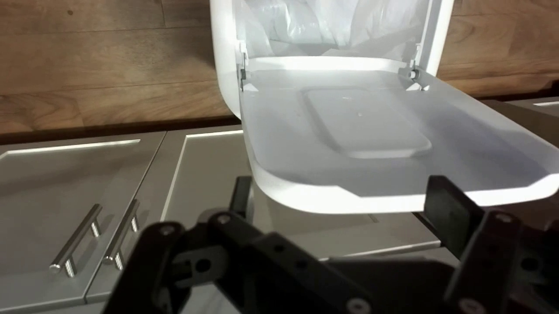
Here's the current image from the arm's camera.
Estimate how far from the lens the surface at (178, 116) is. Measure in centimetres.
101.0 cm

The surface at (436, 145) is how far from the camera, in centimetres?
31.4 cm

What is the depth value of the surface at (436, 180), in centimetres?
15.2 cm

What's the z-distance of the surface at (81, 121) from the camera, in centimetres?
96.4 cm

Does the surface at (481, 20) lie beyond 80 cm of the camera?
yes

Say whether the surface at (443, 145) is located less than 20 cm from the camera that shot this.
no

